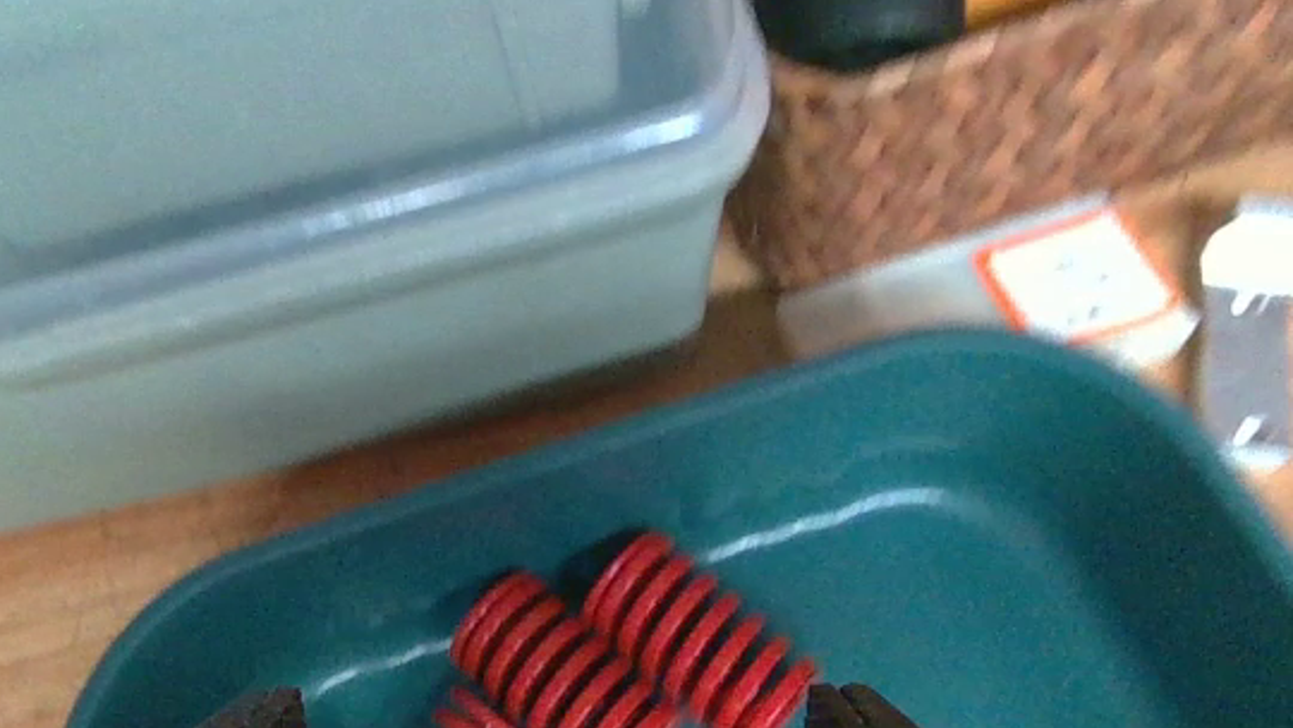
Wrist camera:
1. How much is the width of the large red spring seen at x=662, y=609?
2.7 centimeters.
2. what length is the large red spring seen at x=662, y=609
5.3 centimeters.
